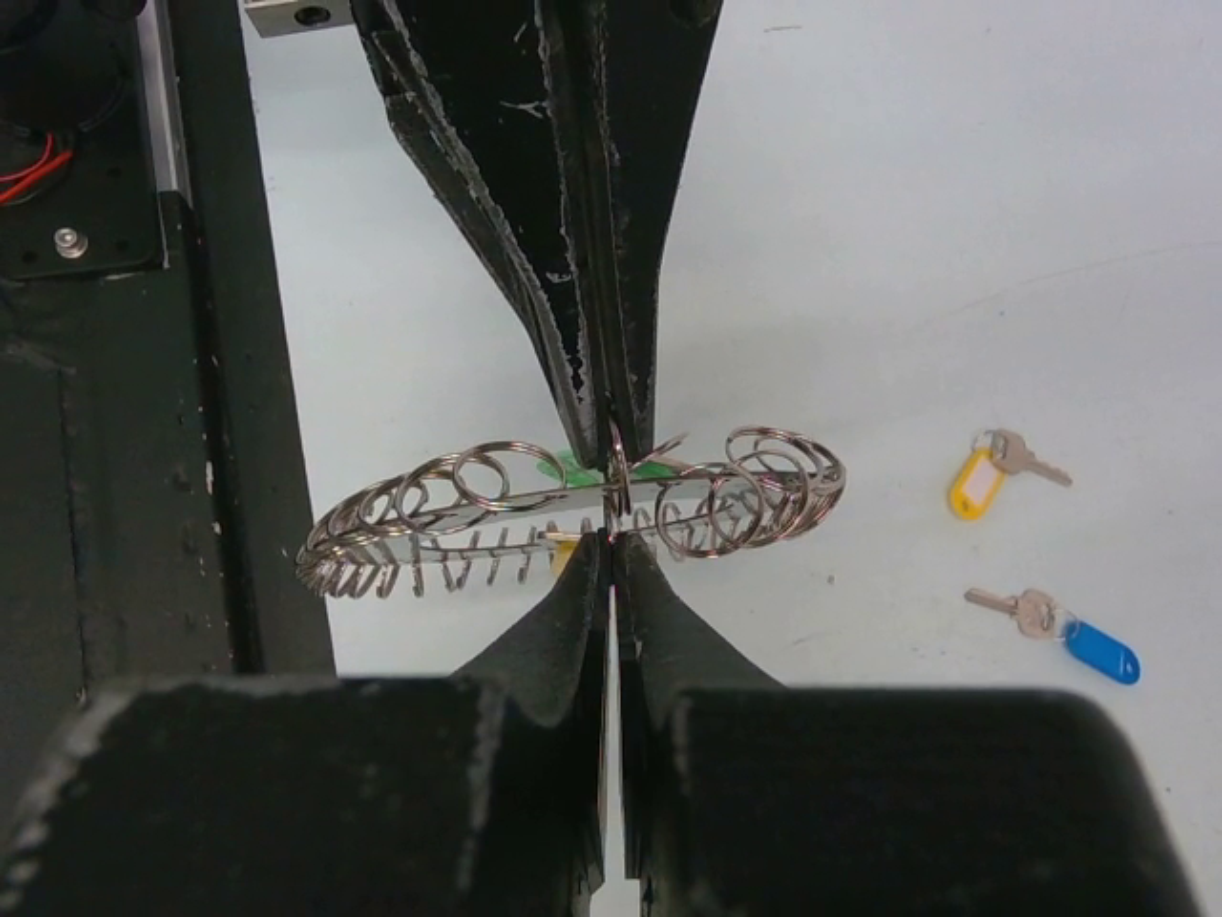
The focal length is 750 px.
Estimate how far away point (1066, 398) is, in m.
0.436
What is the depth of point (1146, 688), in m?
0.405
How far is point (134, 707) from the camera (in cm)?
3.4
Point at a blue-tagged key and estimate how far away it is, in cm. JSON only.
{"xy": [1089, 644], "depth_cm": 39.7}
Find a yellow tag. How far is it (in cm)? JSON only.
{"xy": [974, 491], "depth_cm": 40.6}
